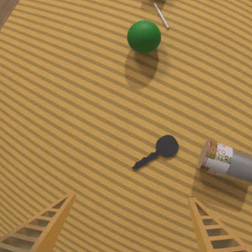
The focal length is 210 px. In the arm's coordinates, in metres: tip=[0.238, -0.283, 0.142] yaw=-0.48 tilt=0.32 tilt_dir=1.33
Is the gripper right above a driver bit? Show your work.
Driver bit: at (161, 15)
Going straight down, the gripper lands at: (145, 174)
Gap right in the image: about 0.013 m
Gap up in the image: about 0.192 m
Image right, in the arm's axes = (cos(yaw), sin(yaw)) = (cos(-0.48), sin(-0.48)) = (0.887, -0.462)
Image up, in the arm's axes = (-sin(yaw), cos(yaw)) = (0.462, 0.887)
Move = gap right * image right + gap up * image up = 0.013 * (0.887, -0.462) + 0.192 * (0.462, 0.887) = (0.100, 0.164) m
Goal = tip + move = (0.238, -0.283) + (0.100, 0.164) = (0.338, -0.119) m
Distance to move = sqrt(0.100^2 + 0.164^2) = 0.192 m
Lined up (within 0.02 m)? 0.192 >= 0.02, so no
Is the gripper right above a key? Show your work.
Key: at (162, 150)
Going straight down, the gripper lands at: (145, 174)
Gap right in the image: about 0.017 m
Gap up in the image: about 0.028 m
Image right, in the arm's axes = (cos(yaw), sin(yaw)) = (cos(-0.48), sin(-0.48)) = (0.887, -0.462)
Image up, in the arm's axes = (-sin(yaw), cos(yaw)) = (0.462, 0.887)
Move = gap right * image right + gap up * image up = 0.017 * (0.887, -0.462) + 0.028 * (0.462, 0.887) = (0.028, 0.017) m
Goal = tip + move = (0.238, -0.283) + (0.028, 0.017) = (0.266, -0.266) m
Distance to move = sqrt(0.028^2 + 0.017^2) = 0.033 m
Lined up (within 0.02 m)? 0.033 >= 0.02, so no
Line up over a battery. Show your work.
Battery: at (229, 163)
Going straight down, the gripper lands at: (145, 174)
Gap right in the image: about 0.083 m
Gap up in the image: about 0.017 m
Image right, in the arm's axes = (cos(yaw), sin(yaw)) = (cos(-0.48), sin(-0.48)) = (0.887, -0.462)
Image up, in the arm's axes = (-sin(yaw), cos(yaw)) = (0.462, 0.887)
Move = gap right * image right + gap up * image up = 0.083 * (0.887, -0.462) + 0.017 * (0.462, 0.887) = (0.081, -0.023) m
Goal = tip + move = (0.238, -0.283) + (0.081, -0.023) = (0.319, -0.306) m
Distance to move = sqrt(0.081^2 + (-0.023)^2) = 0.084 m
Already lined up (within 0.02 m)? 0.084 >= 0.02, so no
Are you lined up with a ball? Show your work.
Ball: at (143, 36)
Going straight down, the gripper lands at: (145, 174)
Gap right in the image: about -0.003 m
Gap up in the image: about 0.143 m
Image right, in the arm's axes = (cos(yaw), sin(yaw)) = (cos(-0.48), sin(-0.48)) = (0.887, -0.462)
Image up, in the arm's axes = (-sin(yaw), cos(yaw)) = (0.462, 0.887)
Move = gap right * image right + gap up * image up = -0.003 * (0.887, -0.462) + 0.143 * (0.462, 0.887) = (0.063, 0.128) m
Goal = tip + move = (0.238, -0.283) + (0.063, 0.128) = (0.301, -0.155) m
Distance to move = sqrt(0.063^2 + 0.128^2) = 0.143 m
Lined up (within 0.02 m)? 0.143 >= 0.02, so no
